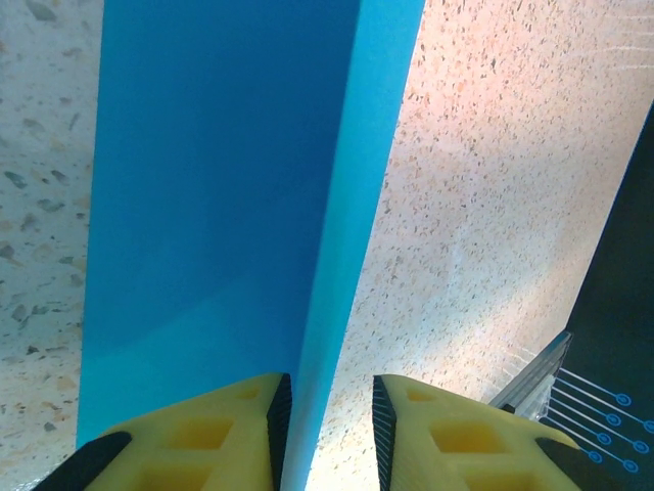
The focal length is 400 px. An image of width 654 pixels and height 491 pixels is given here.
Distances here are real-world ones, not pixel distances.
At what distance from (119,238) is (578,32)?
0.905ft

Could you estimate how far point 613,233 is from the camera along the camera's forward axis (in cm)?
53.7

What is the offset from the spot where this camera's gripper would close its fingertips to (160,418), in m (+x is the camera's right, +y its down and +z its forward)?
(-0.030, -0.004, -0.025)

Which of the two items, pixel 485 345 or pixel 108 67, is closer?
pixel 108 67

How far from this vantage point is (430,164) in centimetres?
17.4

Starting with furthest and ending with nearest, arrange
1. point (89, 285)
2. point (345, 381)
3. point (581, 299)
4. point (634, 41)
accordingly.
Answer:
point (581, 299) → point (634, 41) → point (345, 381) → point (89, 285)

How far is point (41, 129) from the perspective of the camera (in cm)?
7.6

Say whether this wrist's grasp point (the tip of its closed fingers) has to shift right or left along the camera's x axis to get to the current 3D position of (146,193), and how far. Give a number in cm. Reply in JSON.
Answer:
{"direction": "left", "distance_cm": 4.1}

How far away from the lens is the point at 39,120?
75mm

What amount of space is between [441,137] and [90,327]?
0.148 meters

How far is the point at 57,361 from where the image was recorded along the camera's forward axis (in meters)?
0.093

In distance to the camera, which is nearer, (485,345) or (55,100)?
(55,100)

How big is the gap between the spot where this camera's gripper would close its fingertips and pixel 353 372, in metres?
0.101

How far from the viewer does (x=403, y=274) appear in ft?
0.624

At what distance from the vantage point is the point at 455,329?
262 millimetres

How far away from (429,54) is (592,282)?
0.552 m

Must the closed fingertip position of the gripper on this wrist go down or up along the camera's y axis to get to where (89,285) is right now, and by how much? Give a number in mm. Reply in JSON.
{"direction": "up", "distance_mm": 25}

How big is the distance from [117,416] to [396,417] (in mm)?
77

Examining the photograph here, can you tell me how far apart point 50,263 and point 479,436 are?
0.092 m

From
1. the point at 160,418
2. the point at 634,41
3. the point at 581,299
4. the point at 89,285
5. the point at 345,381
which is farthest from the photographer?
the point at 581,299

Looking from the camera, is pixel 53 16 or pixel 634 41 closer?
pixel 53 16

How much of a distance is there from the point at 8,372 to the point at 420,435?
0.088 metres

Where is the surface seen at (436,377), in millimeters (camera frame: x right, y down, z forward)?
(75, 90, 269)

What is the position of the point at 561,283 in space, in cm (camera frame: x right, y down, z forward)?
(26.1, 4.3, 43.9)

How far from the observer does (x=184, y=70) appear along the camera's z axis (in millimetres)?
82

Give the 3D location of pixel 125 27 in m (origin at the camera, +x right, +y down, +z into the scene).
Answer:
(-0.039, -0.043, 0.077)

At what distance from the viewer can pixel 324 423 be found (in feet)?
0.615
